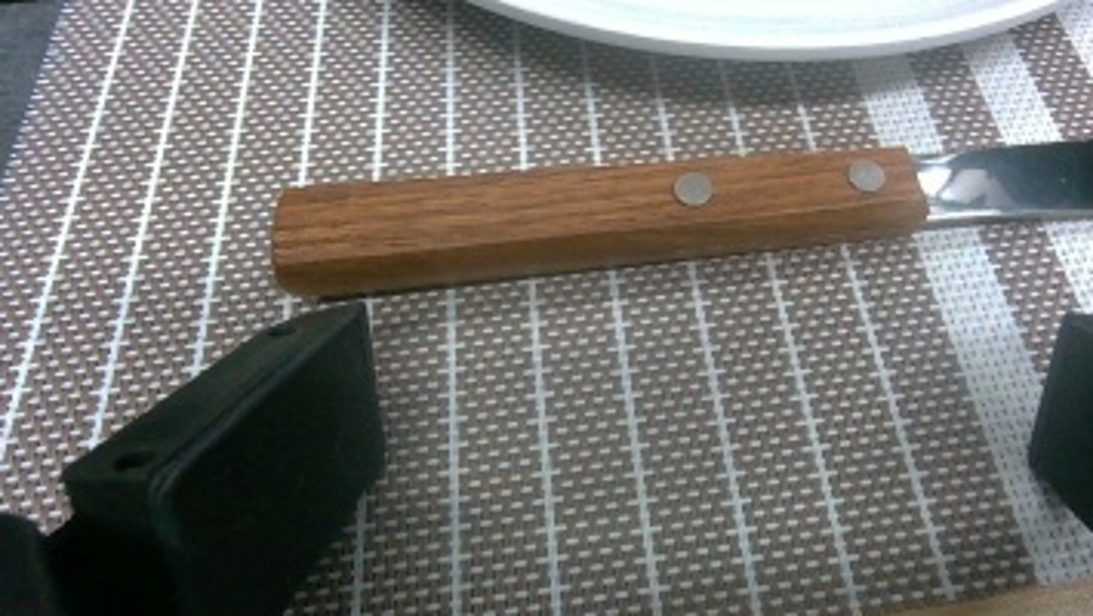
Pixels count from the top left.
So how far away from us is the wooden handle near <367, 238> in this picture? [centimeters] 9.4 cm from the camera.
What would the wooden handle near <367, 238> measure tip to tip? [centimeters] 9.5 cm end to end.
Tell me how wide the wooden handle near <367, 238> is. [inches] Roughly 0.6 in.
